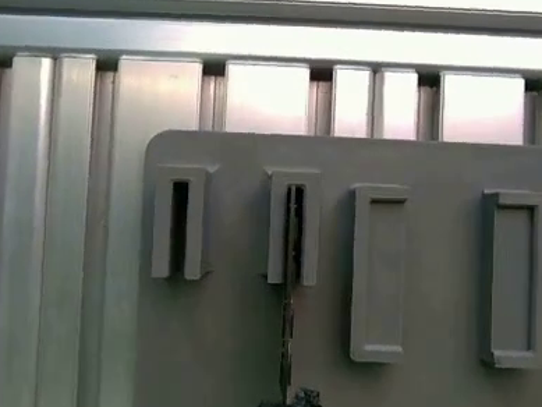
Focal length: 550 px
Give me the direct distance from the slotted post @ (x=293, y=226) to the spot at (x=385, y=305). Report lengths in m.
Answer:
about 0.044 m
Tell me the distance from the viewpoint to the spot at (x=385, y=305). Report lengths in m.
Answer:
about 0.186 m
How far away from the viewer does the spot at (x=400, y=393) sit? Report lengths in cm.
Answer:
about 19.5 cm
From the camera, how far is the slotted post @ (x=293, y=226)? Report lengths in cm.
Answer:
about 17.2 cm
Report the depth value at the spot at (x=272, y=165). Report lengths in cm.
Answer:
about 19.4 cm
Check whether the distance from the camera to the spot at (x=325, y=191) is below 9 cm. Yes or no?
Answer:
no
